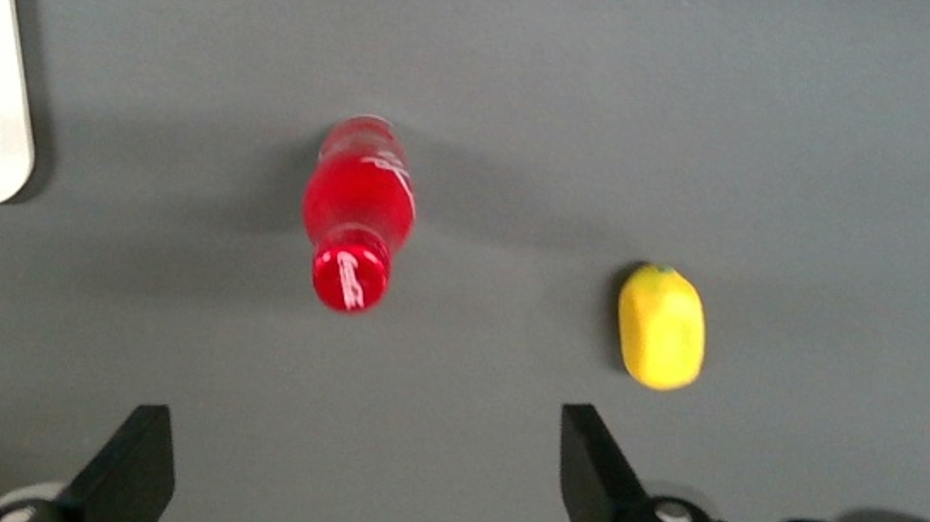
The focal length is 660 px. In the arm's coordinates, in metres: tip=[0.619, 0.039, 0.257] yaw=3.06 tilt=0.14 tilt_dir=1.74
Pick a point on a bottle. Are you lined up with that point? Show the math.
Bottle: at (353, 213)
Going straight down, the gripper lands at: (364, 285)
Offset right in the picture ≈ -0.003 m
Offset up in the picture ≈ 0.018 m
Picture right, in the arm's axes = (cos(yaw), sin(yaw)) = (cos(3.06), sin(3.06)) = (-0.997, 0.082)
Picture up, in the arm's axes = (-sin(yaw), cos(yaw)) = (-0.082, -0.997)
Move = offset right × picture right + offset up × picture up = -0.003 × (-0.997, 0.082) + 0.018 × (-0.082, -0.997) = (0.002, -0.018) m
Target = tip + move = (0.619, 0.039) + (0.002, -0.018) = (0.621, 0.021) m
Distance to move = √(0.002² + (-0.018)²) = 0.018 m
Lined up (within 0.02 m)? 0.018 < 0.02, so yes
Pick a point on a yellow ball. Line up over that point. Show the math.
Yellow ball: at (661, 324)
Going straight down, the gripper lands at: (364, 285)
Offset right in the picture ≈ 0.172 m
Offset up in the picture ≈ -0.092 m
Picture right, in the arm's axes = (cos(yaw), sin(yaw)) = (cos(3.06), sin(3.06)) = (-0.997, 0.082)
Picture up, in the arm's axes = (-sin(yaw), cos(yaw)) = (-0.082, -0.997)
Move = offset right × picture right + offset up × picture up = 0.172 × (-0.997, 0.082) + (-0.092) × (-0.082, -0.997) = (-0.164, 0.106) m
Target = tip + move = (0.619, 0.039) + (-0.164, 0.106) = (0.455, 0.145) m
Distance to move = √((-0.164)² + 0.106²) = 0.195 m
Already lined up (within 0.02 m)? 0.195 ≥ 0.02, so no
